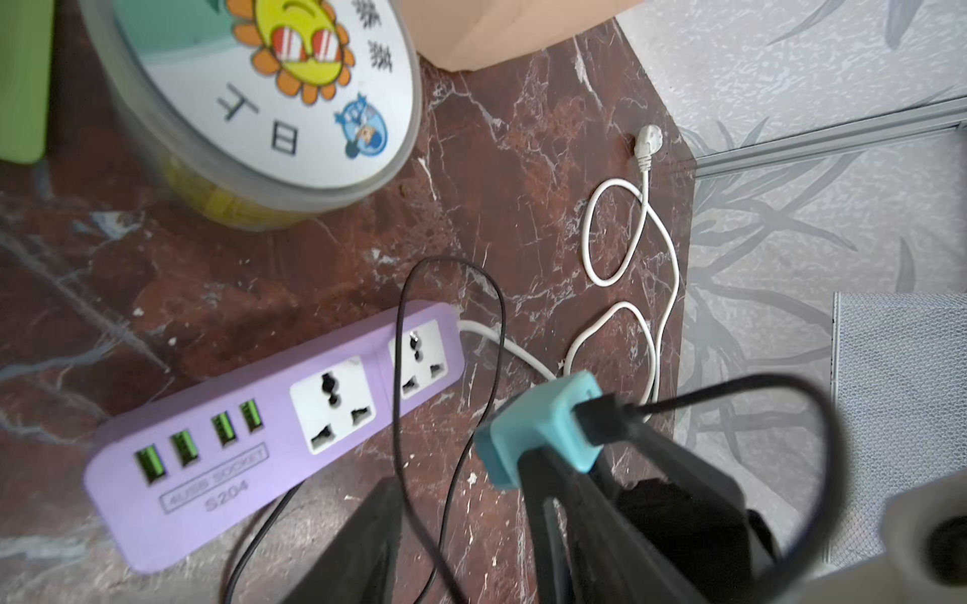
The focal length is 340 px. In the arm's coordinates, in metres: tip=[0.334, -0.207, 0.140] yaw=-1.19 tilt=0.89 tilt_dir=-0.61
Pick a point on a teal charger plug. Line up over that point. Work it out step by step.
Teal charger plug: pixel (535, 422)
Going straight down, the gripper lands at: (336, 409)
Error right in the image ≈ 0.032 m
Error up in the image ≈ 0.009 m, ignoring height (the point only appears below the landing spot because of the viewpoint)
Image right, in the arm's axes = (cos(yaw), sin(yaw)) = (cos(-1.19), sin(-1.19)) = (0.372, -0.928)
Image up, in the arm's axes = (-sin(yaw), cos(yaw)) = (0.928, 0.372)
Move = error right × image right + error up × image up = 0.032 × (0.372, -0.928) + 0.009 × (0.928, 0.372) = (0.020, -0.026) m
Goal = tip + move = (0.334, -0.207) + (0.020, -0.026) = (0.354, -0.233) m
Distance to move = √(0.020² + (-0.026)²) = 0.033 m
Lined up before moving (within 0.02 m)? 0.033 ≥ 0.02, so no
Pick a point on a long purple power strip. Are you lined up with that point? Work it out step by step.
Long purple power strip: pixel (270, 420)
Going straight down, the gripper lands at: (336, 409)
Error right in the image ≈ -0.028 m
Error up in the image ≈ 0.003 m
Image right, in the arm's axes = (cos(yaw), sin(yaw)) = (cos(-1.19), sin(-1.19)) = (0.372, -0.928)
Image up, in the arm's axes = (-sin(yaw), cos(yaw)) = (0.928, 0.372)
Move = error right × image right + error up × image up = -0.028 × (0.372, -0.928) + 0.003 × (0.928, 0.372) = (-0.008, 0.027) m
Goal = tip + move = (0.334, -0.207) + (-0.008, 0.027) = (0.326, -0.180) m
Distance to move = √((-0.008)² + 0.027²) = 0.028 m
Lined up (within 0.02 m)? 0.028 ≥ 0.02, so no
